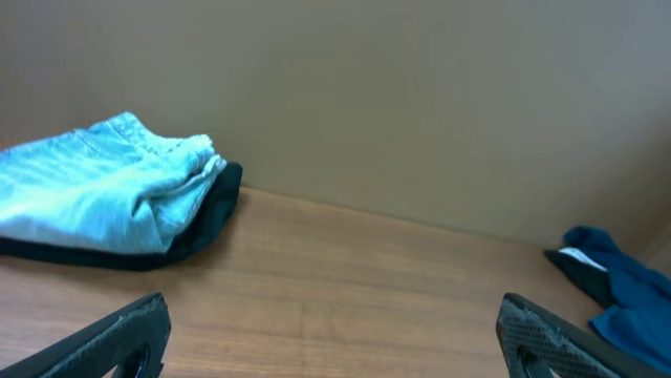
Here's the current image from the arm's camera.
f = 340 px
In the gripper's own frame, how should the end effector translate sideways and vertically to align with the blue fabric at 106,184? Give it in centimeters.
You'd move 22.5 cm to the left and 6.9 cm down.

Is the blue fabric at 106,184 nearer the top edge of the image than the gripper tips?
Yes.

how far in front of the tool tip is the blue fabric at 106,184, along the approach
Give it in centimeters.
Approximately 22.8 cm.

